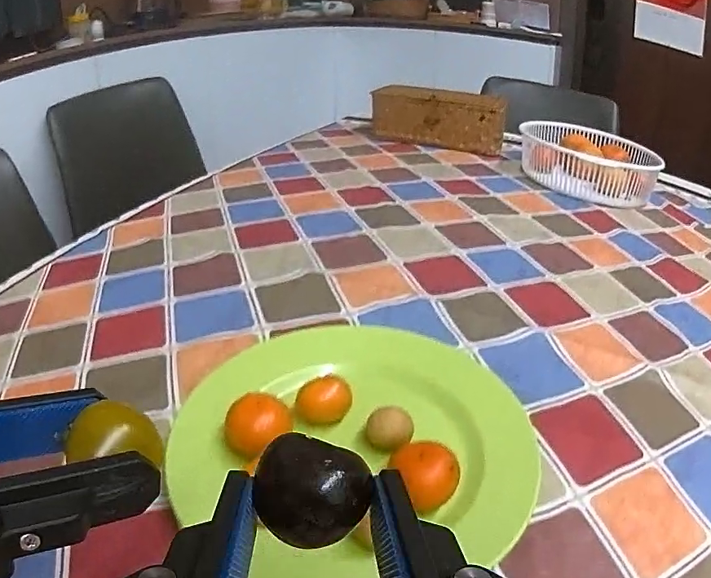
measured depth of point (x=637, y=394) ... 34.2 cm
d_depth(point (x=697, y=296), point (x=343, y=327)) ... 10.9 cm
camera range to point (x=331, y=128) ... 104.9 cm
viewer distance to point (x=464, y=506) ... 25.0 cm
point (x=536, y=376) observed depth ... 36.1 cm
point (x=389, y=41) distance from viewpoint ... 184.6 cm
